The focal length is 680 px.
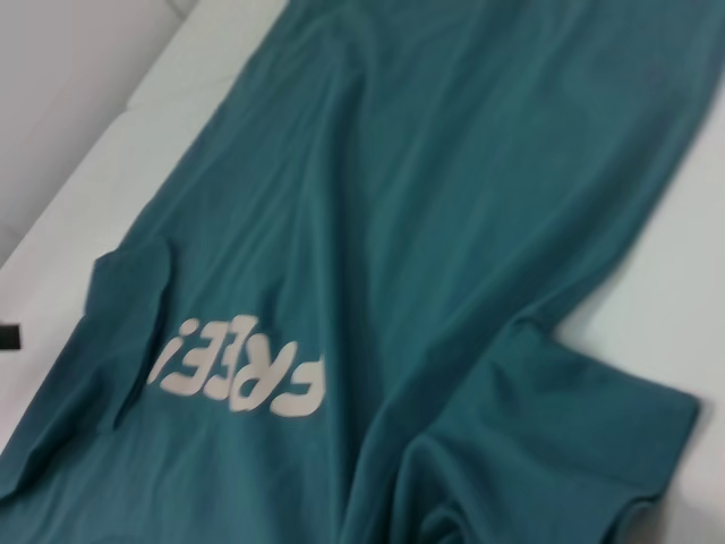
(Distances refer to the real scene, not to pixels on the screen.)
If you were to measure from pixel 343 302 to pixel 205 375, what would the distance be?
112 mm

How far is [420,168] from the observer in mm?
424

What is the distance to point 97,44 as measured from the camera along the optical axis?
3.185ft

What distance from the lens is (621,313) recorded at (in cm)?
28.4

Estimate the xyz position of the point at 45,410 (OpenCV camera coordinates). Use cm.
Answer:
(-24.3, 10.2, 52.0)

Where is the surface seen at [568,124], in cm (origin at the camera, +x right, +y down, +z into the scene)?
(10.6, -8.0, 36.9)

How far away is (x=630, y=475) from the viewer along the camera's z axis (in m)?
0.243

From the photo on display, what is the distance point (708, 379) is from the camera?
249 millimetres

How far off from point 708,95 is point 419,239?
0.156m

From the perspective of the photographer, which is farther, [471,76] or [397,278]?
[471,76]

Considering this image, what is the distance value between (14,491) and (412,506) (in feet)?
1.136

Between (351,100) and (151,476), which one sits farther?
(351,100)

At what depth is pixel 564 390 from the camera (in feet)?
0.895

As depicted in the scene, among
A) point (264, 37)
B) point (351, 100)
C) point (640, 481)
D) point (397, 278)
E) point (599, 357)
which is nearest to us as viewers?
point (640, 481)

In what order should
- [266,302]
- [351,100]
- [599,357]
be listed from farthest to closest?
[351,100] → [266,302] → [599,357]

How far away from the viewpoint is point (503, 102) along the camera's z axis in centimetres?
41.7

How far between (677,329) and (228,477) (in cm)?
23.3

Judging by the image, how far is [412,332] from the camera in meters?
0.342

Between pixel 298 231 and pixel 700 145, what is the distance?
0.254 m

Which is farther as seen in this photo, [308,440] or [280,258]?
[280,258]

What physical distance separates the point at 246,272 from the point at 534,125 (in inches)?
8.62

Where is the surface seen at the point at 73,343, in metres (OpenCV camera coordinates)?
(-0.244, 0.057, 0.571)

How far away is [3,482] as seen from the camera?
19.76 inches
